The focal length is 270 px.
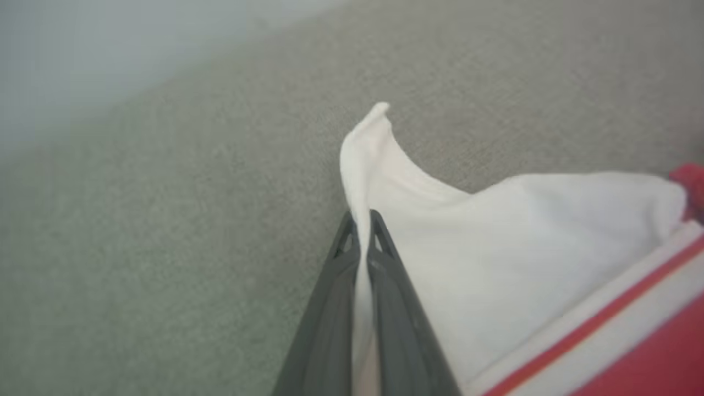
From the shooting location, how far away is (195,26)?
11.19 inches

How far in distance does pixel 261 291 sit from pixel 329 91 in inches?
5.30

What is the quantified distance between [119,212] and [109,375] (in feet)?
0.267

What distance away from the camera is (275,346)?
11.5 cm

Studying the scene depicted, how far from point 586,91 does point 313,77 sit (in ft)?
0.646

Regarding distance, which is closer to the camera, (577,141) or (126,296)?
(126,296)

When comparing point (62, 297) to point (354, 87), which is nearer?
point (62, 297)

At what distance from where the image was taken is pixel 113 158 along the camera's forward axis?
16.6 centimetres

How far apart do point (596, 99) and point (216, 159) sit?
0.260m

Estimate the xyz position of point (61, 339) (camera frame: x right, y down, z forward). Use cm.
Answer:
(-13.4, 6.9, 11.6)

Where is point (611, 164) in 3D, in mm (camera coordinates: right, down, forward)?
(159, -16, 157)

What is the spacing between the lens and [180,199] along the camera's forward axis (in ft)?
0.488

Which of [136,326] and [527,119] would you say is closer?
[136,326]

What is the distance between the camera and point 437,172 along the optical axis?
153 millimetres

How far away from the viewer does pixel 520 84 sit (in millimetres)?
188

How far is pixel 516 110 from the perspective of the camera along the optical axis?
0.177 m

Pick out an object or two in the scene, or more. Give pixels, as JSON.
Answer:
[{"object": "white cloth", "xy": [495, 258]}]

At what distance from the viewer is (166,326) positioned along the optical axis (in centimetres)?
11.8
